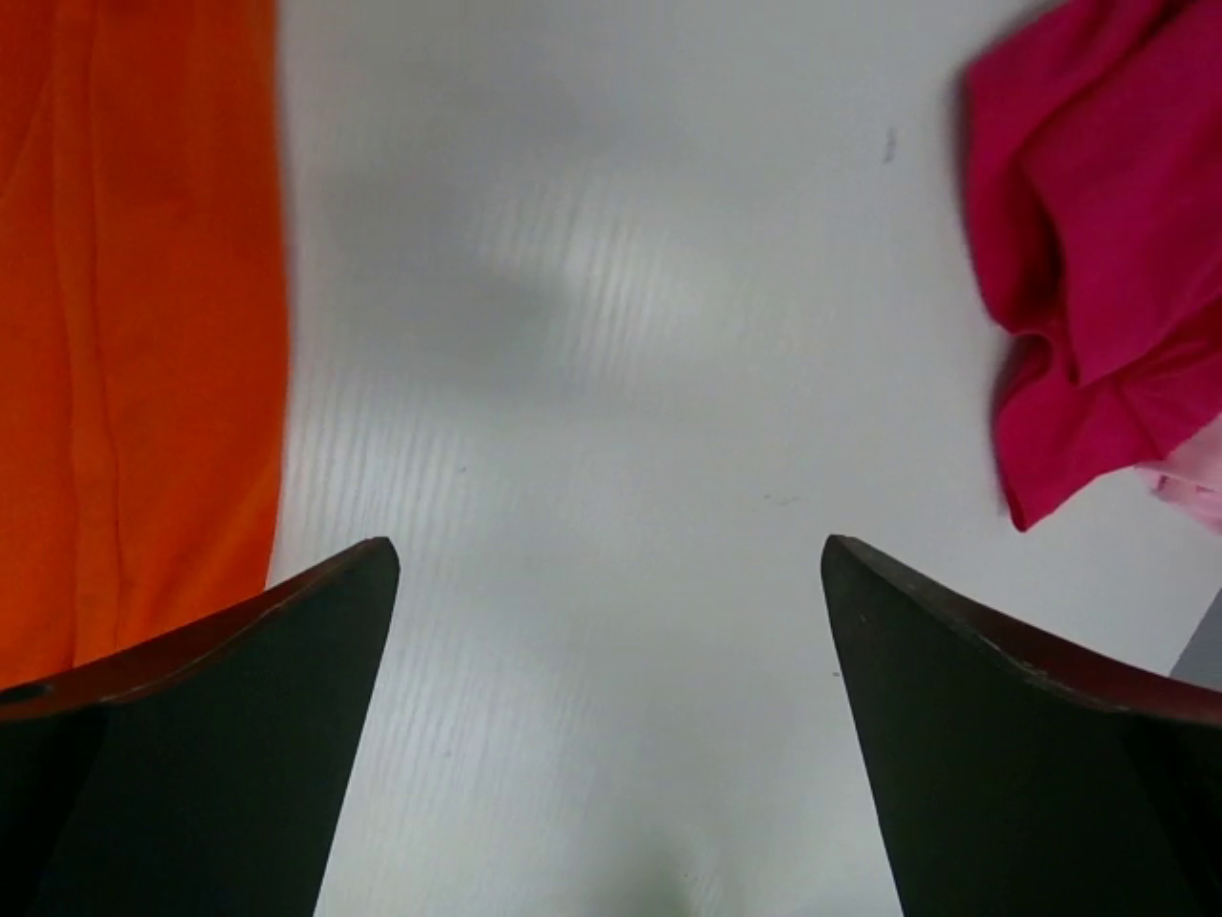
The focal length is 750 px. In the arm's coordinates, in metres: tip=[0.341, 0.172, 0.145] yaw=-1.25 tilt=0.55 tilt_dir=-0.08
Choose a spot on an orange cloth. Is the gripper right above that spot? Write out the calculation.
Orange cloth: at (142, 249)
Spot straight below the gripper: (522, 380)
Gap right in the image ≈ -0.110 m
Gap up in the image ≈ 0.052 m
Image right, in the arm's axes = (cos(yaw), sin(yaw)) = (cos(-1.25), sin(-1.25)) = (0.315, -0.949)
Image up, in the arm's axes = (-sin(yaw), cos(yaw)) = (0.949, 0.315)
Move = gap right * image right + gap up * image up = -0.110 * (0.315, -0.949) + 0.052 * (0.949, 0.315) = (0.015, 0.121) m
Target = tip + move = (0.341, 0.172) + (0.015, 0.121) = (0.356, 0.293) m
Distance to move = sqrt(0.015^2 + 0.121^2) = 0.122 m
Lined up (within 0.02 m)? 0.122 >= 0.02, so no
